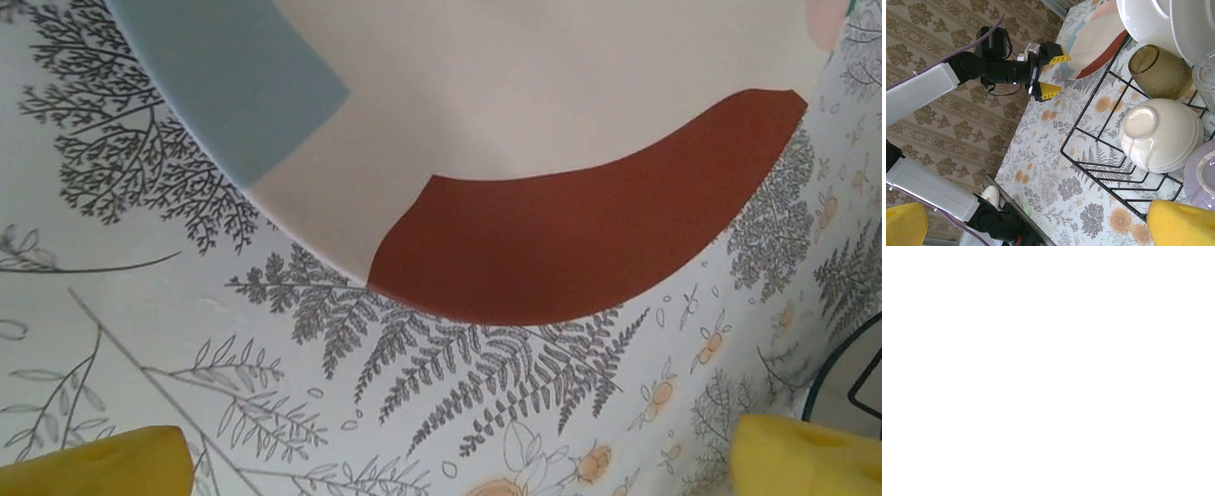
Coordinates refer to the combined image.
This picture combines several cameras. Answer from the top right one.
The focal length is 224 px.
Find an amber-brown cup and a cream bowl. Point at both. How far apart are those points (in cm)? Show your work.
Amber-brown cup: pixel (1161, 70), depth ≈ 31.5 cm
Cream bowl: pixel (1161, 136), depth ≈ 28.9 cm
Offset across the image ≈ 9.4 cm
Depth offset = 31.5 - 28.9 = 2.6 cm
Total distance = √(offset across the image² + depth offset²) = √(9.4² + 2.6²) = 9.8 cm
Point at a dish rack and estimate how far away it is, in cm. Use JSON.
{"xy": [1095, 162], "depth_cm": 46.3}
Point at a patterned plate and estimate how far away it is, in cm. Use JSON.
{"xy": [1092, 42], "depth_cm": 62.9}
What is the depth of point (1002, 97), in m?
0.85
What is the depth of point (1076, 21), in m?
0.76
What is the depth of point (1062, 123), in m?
0.61
